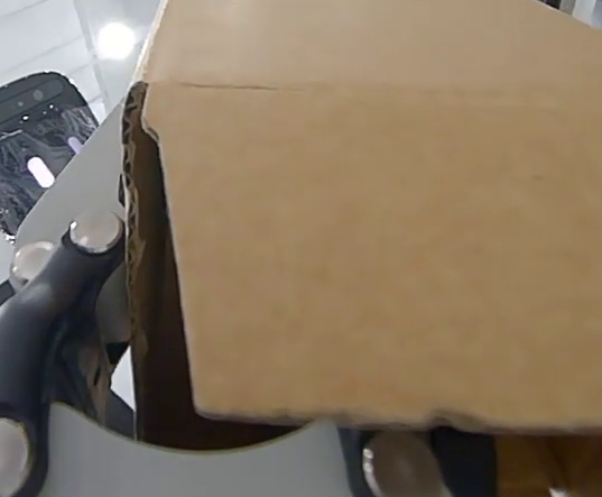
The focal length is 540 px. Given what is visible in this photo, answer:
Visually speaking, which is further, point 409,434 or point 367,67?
point 367,67

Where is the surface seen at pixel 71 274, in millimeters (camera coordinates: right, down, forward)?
(-35, 5, 82)

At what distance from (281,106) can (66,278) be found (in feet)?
0.14

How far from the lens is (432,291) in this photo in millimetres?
72

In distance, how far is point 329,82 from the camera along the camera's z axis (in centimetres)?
9.1

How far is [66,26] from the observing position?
3572 millimetres

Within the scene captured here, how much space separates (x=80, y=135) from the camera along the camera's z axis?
1.861ft

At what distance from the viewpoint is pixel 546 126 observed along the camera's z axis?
89mm

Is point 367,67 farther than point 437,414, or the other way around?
point 367,67

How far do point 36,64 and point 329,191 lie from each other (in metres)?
4.15

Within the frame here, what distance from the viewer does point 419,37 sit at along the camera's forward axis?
109 mm

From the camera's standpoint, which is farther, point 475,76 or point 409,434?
point 475,76

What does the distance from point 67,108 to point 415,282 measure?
0.59 metres

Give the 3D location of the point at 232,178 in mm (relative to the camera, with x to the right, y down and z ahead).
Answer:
(-10, -9, 77)

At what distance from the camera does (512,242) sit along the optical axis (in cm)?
7.7

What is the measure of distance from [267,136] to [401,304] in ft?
0.10

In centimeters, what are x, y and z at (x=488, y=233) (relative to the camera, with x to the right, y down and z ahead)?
(2.4, -0.2, 7.7)

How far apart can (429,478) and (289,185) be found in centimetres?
3.7

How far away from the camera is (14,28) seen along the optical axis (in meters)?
3.31

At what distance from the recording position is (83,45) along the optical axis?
12.229 ft
